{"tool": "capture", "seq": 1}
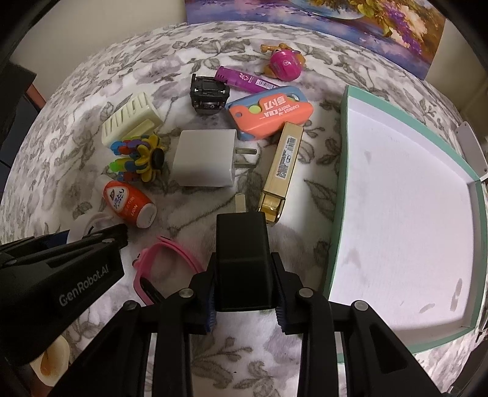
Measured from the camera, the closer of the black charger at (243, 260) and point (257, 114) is the black charger at (243, 260).
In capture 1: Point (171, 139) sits 6.1 inches from the camera.
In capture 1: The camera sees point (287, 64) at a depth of 5.7 inches.
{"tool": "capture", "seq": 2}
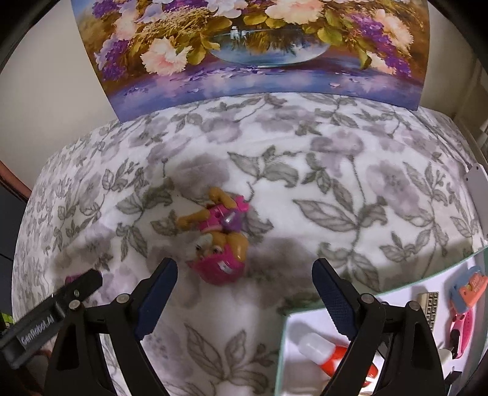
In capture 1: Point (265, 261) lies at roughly 3.5 inches from the camera.
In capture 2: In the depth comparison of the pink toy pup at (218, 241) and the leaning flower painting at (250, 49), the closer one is the pink toy pup.
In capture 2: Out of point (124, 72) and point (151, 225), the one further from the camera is point (124, 72).
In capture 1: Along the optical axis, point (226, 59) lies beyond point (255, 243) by 3.8 inches.
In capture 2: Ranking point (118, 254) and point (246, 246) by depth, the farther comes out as point (118, 254).
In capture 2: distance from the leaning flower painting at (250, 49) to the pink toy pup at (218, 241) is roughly 9.9 inches
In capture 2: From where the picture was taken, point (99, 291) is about 6.0 inches away.
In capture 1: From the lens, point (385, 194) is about 5.1 inches away.
